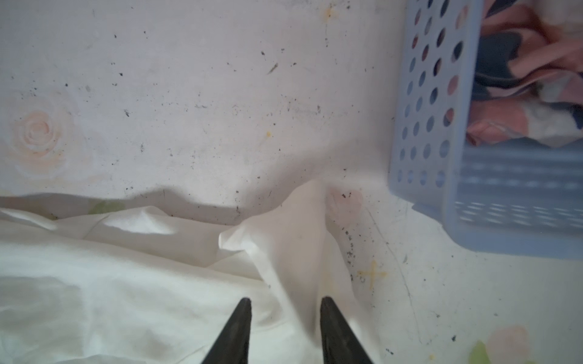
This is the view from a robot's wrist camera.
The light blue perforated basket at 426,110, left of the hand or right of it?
Right, I think.
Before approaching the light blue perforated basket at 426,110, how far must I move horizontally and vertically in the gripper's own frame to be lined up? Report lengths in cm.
Move the gripper 8.6 centimeters to the right and 7.3 centimeters up.
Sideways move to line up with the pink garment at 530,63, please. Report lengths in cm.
13.3 centimeters to the right or so.
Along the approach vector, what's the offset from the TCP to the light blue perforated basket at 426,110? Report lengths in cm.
Estimated 6.8 centimeters.
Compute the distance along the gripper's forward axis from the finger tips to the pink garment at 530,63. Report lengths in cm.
Approx. 6.5 centimeters.
